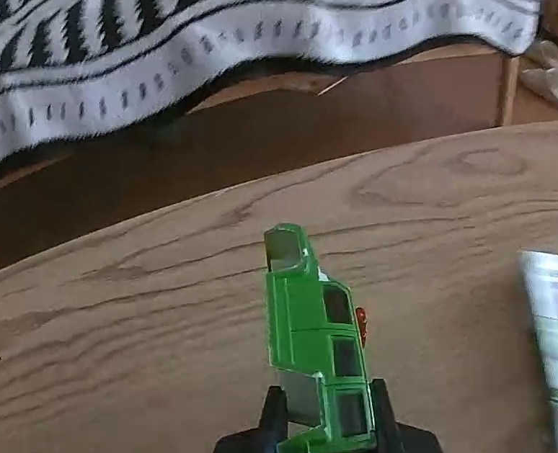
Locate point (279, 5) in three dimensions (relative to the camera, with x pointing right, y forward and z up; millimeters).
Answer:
(-6, 642, 352)

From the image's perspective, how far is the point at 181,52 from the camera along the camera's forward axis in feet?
2.099

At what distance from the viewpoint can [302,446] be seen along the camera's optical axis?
9.0cm

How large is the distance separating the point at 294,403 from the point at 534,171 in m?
0.221

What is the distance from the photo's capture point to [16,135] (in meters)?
0.610

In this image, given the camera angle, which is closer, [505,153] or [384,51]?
[505,153]

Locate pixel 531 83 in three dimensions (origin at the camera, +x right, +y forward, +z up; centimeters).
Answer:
(82.5, 126.5, 51.3)

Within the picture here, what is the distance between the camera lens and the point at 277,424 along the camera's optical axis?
0.095 m

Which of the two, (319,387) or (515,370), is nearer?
(319,387)

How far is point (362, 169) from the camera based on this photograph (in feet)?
0.834

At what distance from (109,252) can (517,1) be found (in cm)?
91.8

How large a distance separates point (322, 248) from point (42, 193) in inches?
44.92

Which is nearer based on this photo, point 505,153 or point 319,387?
point 319,387

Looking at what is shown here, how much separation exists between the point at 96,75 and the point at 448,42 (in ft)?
2.069

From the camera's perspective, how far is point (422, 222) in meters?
0.217

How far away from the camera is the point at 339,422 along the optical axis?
0.094 meters

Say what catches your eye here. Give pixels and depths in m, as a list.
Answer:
- black-and-white striped blanket [190,8]: 0.624 m
- green plastic package [315,353]: 0.106 m

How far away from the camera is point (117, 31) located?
0.613m
